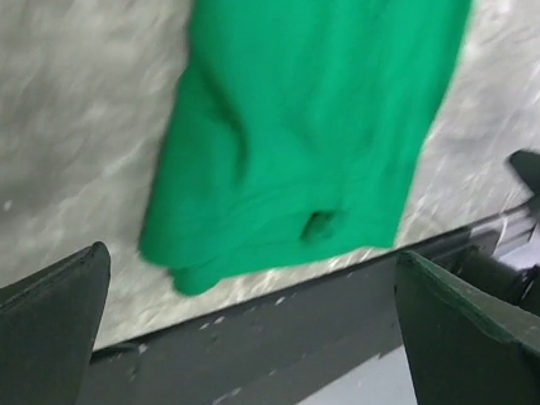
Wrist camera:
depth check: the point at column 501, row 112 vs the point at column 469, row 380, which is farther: point at column 501, row 112
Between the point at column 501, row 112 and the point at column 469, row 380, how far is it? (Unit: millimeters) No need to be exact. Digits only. 443
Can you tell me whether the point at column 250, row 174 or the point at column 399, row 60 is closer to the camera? point at column 250, row 174
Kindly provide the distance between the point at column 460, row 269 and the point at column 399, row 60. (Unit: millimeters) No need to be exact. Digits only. 302
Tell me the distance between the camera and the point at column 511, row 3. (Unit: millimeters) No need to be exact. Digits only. 398
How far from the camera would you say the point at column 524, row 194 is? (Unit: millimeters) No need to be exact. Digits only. 655
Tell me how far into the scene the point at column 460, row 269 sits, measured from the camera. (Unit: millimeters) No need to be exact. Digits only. 527
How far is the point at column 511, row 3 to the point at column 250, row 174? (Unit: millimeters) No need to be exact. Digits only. 296
